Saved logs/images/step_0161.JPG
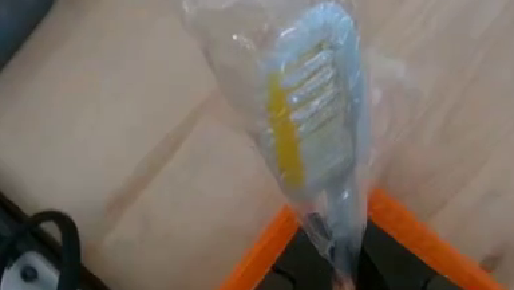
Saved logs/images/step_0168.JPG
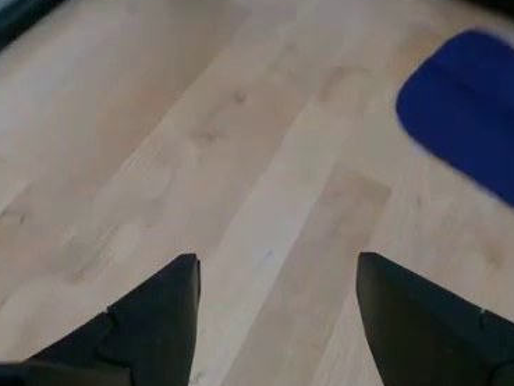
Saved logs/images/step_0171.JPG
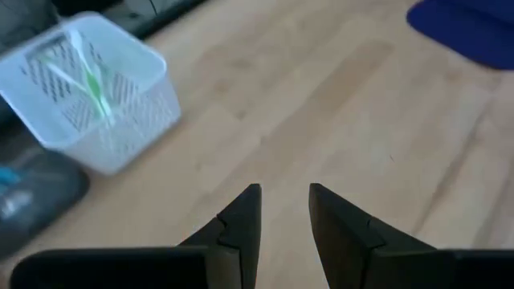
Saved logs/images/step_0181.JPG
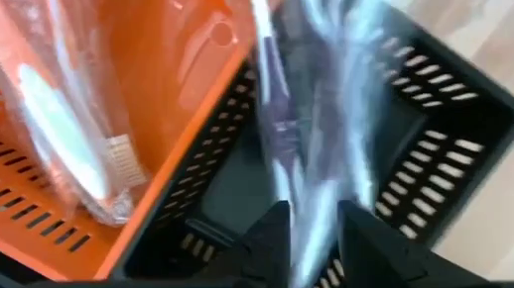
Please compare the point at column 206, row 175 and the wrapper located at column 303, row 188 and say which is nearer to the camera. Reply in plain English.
The wrapper located at column 303, row 188, it seems.

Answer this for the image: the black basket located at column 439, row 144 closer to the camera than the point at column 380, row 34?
Nope

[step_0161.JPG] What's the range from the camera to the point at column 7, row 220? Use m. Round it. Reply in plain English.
It's roughly 0.26 m from the lens.

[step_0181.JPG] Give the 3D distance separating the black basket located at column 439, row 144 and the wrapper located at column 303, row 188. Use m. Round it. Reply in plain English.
It's about 0.07 m.

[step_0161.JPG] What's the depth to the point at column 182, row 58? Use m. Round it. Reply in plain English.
Looks like 0.26 m.

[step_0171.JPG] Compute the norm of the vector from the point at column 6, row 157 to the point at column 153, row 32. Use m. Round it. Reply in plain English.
approx 0.29 m

